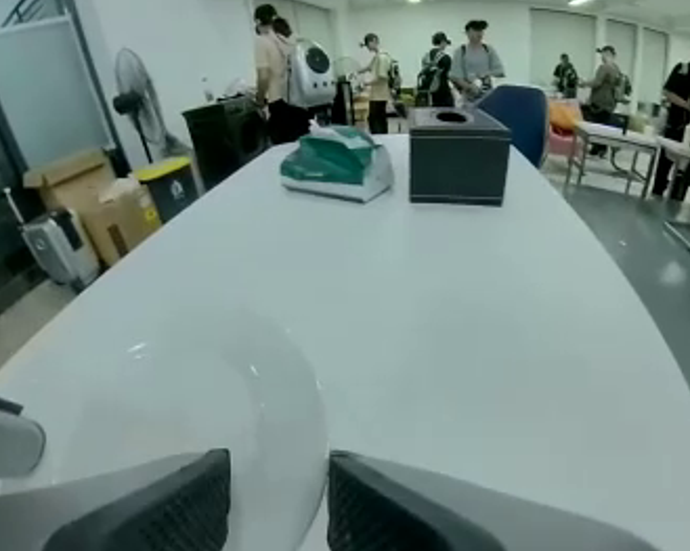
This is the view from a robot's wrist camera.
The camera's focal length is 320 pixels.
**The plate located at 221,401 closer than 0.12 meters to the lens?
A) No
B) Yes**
A

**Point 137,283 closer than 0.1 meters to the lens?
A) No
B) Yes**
A

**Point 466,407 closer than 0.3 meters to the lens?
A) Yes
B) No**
A

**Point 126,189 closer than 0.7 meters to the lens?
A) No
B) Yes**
A

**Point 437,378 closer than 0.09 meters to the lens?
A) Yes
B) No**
B

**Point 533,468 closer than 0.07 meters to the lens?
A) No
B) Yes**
A

